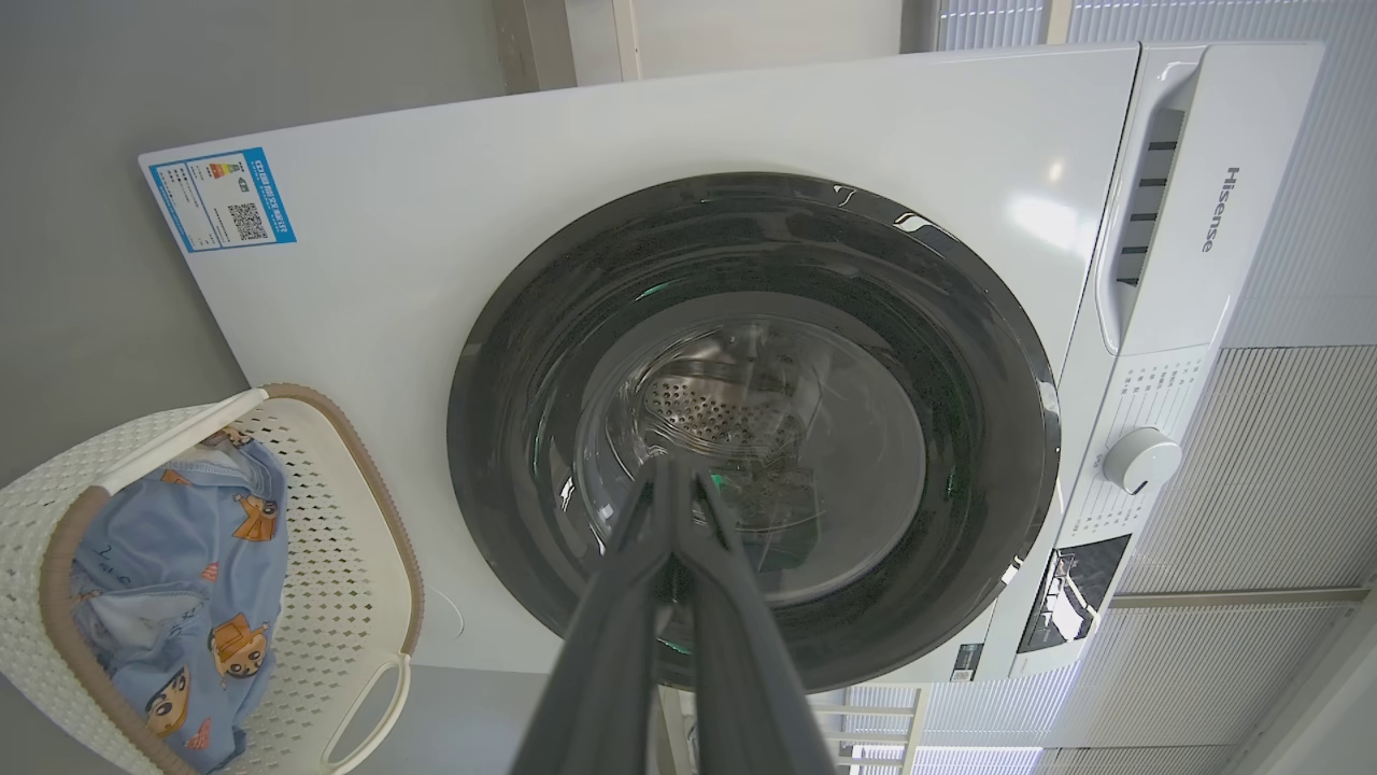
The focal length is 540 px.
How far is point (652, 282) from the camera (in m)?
0.34
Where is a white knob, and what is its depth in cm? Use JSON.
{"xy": [1139, 460], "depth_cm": 38.9}
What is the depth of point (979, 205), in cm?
32.2
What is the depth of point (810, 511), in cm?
48.0
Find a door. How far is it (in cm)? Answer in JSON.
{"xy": [515, 431], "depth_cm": 39.6}
